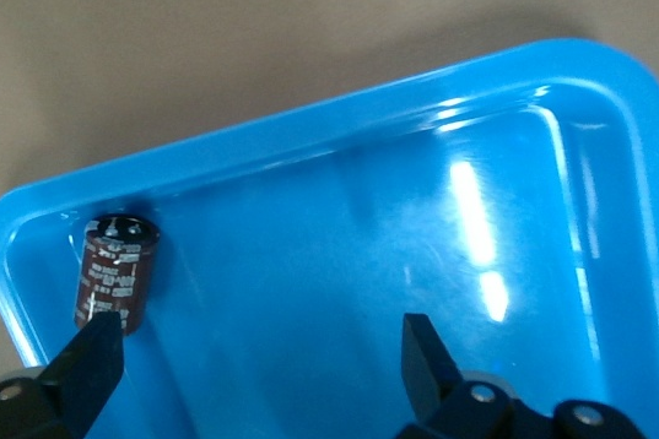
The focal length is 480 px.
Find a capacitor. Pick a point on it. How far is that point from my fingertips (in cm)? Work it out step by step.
Where the fingertips would meet: pixel (262, 339), depth ~ 16.4 cm
Capacitor: pixel (120, 243), depth ~ 18.8 cm
Forward = object depth - fingertip depth = 18.8 - 16.4 = 2.4 cm
Right of the fingertips ~ -5.8 cm
Down from the fingertips ~ -2.9 cm
Straight-line distance = sqrt(forward**2 + right**2 + down**2) = sqrt(2.4**2 + (-5.8)**2 + (-2.9)**2) = 6.9 cm
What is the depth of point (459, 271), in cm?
19.6
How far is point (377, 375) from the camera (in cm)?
21.3
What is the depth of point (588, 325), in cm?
19.3
